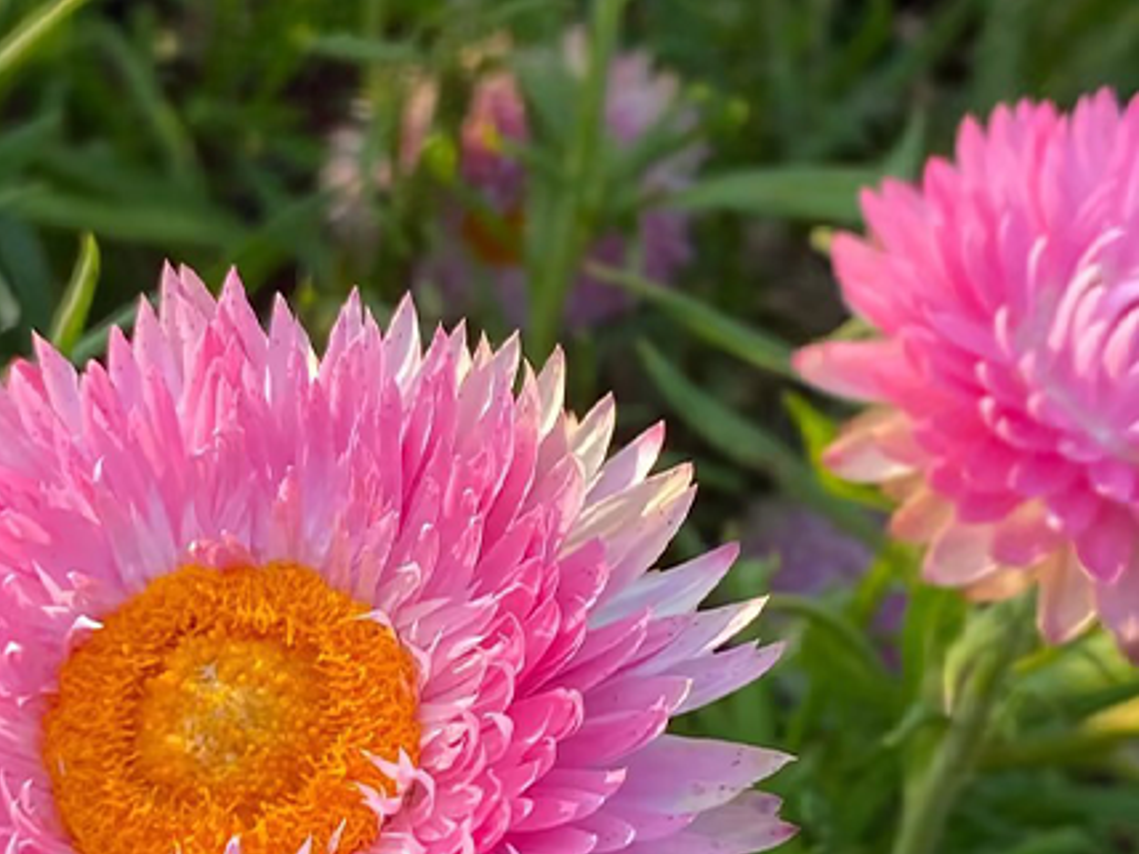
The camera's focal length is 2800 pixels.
(1) how far away is the yellow center disc at pixel [230, 724] from the camera in this shot
(in cm) Answer in a sentence.
Solution: From where the picture was taken, the yellow center disc at pixel [230, 724] is about 15.7 cm away.
(2) How far into the scene is pixel [624, 546], counting from the camera? (in cm) Answer in a sentence.
Solution: The depth of pixel [624, 546] is 14.7 cm.
(3) What's the camera depth reading for the green stem at pixel [951, 764]? (in cm) Answer in a sentence.
Solution: Seen from the camera, the green stem at pixel [951, 764] lies at a depth of 17.6 cm.
(4) Not the pixel distance, the real one: how far is pixel [192, 432] from the green stem at pixel [951, 764]? (in cm) Answer in a sentence.
Solution: A straight line from pixel [192, 432] to the green stem at pixel [951, 764] would be 5.6 cm long.
(5) Please tell me the depth of pixel [294, 424] as seen from the camera. (in cm) Answer in a sentence.
Solution: Relative to the camera, pixel [294, 424] sits at a depth of 15.0 cm.
(6) Pixel [661, 498]: less than 6 cm from camera? Reply YES or NO.
Solution: NO.
(7) What depth would a depth sensor at the camera report for pixel [192, 432]? (in cm) Answer in a sentence.
Solution: From the viewpoint of this photo, pixel [192, 432] is 15.0 cm away.
(8) how far is the yellow center disc at pixel [230, 724] from pixel [294, 424] in real life
(in cm) Answer in a sentence.
Solution: Pixel [294, 424] and the yellow center disc at pixel [230, 724] sit about 1.8 cm from each other.
